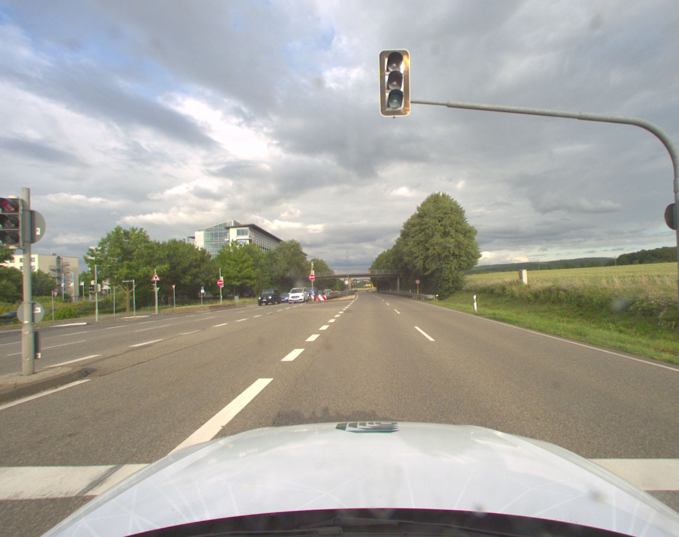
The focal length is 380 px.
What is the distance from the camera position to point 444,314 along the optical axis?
2075 cm

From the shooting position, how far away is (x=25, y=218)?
23.2ft

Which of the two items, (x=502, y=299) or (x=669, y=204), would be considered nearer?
(x=669, y=204)

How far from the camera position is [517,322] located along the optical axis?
1460cm

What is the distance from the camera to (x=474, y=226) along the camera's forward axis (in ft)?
153

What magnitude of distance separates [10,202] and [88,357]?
15.1ft

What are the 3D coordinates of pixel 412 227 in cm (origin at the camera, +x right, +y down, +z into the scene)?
(999, -539, 5028)

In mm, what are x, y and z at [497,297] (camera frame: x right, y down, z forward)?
(12783, 2298, 29656)

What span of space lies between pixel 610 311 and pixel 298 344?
13416 millimetres

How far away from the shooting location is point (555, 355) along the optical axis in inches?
308

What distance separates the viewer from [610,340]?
9.71m

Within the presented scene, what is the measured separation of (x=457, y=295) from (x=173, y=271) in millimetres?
39254

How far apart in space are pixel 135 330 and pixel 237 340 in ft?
30.9

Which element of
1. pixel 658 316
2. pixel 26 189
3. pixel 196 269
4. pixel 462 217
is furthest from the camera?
pixel 196 269

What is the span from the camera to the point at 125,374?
288 inches

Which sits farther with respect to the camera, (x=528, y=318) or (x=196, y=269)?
(x=196, y=269)

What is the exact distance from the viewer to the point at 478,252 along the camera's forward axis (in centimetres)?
4462

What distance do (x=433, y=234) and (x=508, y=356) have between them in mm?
38386

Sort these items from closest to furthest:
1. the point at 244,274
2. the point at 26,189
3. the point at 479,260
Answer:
1. the point at 26,189
2. the point at 479,260
3. the point at 244,274

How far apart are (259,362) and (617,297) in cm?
1478

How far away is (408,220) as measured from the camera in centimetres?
5396

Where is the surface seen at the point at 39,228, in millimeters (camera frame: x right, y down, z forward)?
(-5363, -694, 7166)

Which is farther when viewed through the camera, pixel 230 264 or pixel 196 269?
pixel 230 264
